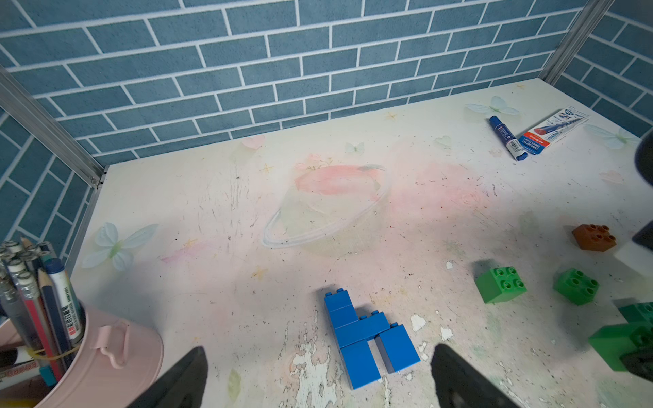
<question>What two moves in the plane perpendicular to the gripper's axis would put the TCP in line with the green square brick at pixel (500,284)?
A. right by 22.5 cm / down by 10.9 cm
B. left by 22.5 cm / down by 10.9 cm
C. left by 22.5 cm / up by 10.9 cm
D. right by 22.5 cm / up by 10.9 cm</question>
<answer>A</answer>
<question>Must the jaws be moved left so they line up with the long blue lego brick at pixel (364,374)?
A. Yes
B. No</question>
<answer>B</answer>
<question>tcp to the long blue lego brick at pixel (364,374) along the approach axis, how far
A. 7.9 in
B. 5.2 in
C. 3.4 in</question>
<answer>C</answer>
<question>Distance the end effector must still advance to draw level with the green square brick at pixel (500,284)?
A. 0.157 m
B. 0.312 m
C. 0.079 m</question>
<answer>A</answer>
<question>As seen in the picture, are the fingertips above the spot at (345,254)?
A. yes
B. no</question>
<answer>B</answer>
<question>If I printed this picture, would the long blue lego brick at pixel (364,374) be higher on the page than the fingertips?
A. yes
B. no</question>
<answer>B</answer>
